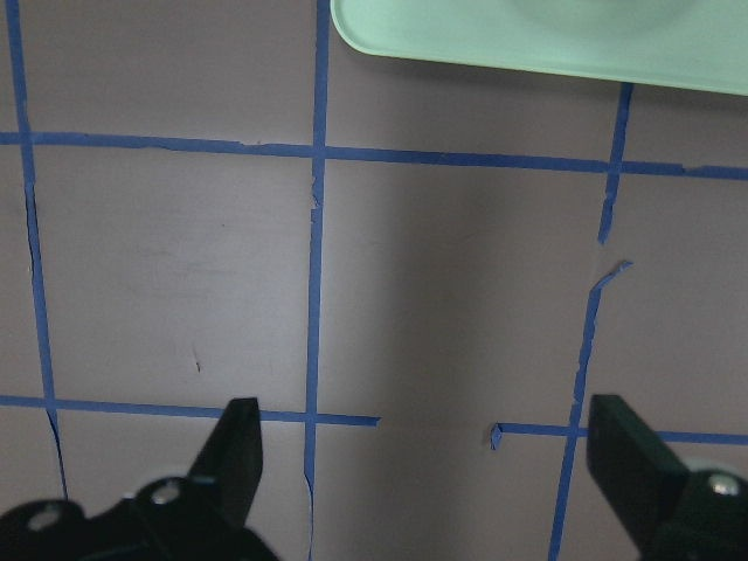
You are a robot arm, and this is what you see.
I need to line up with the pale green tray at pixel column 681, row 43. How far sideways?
right: 20.7 cm
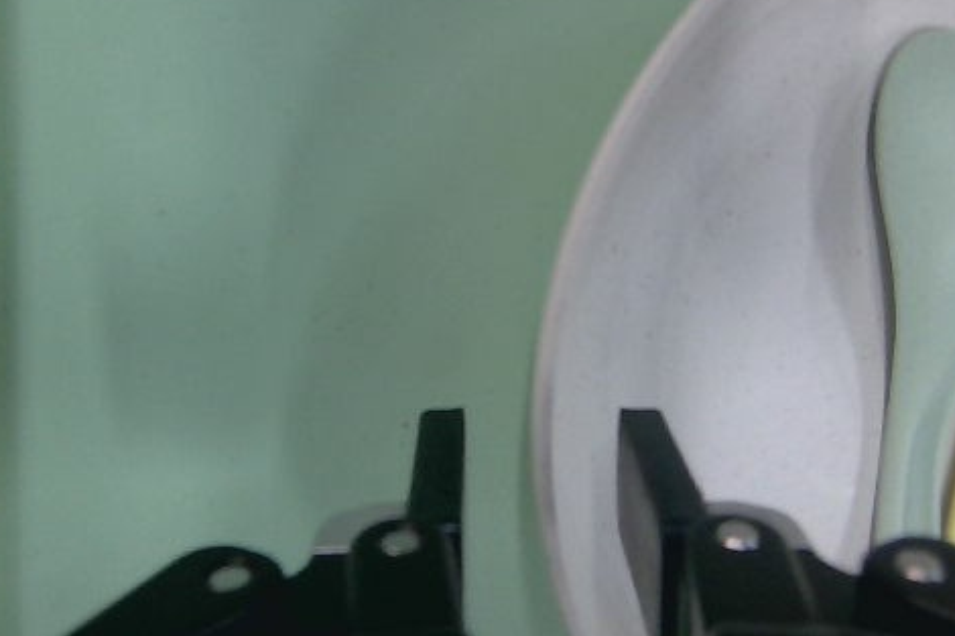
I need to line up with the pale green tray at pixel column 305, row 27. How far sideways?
left: 4.1 cm
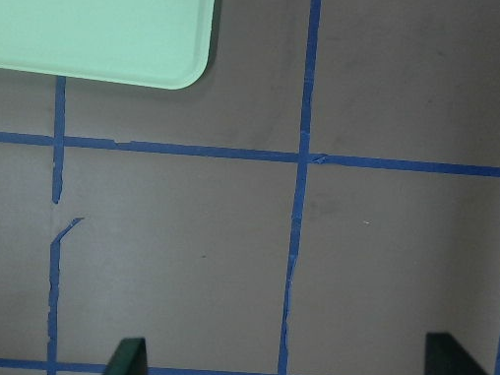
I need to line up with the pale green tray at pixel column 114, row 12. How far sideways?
left: 14.4 cm
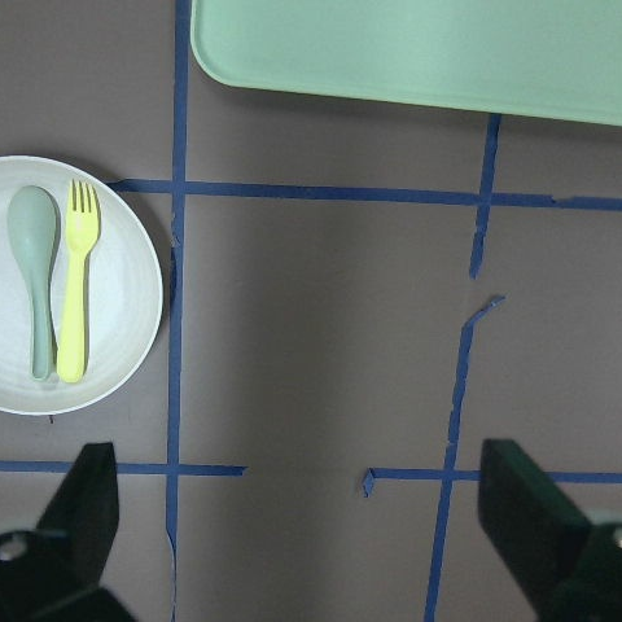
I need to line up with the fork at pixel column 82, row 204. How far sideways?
left: 14.6 cm
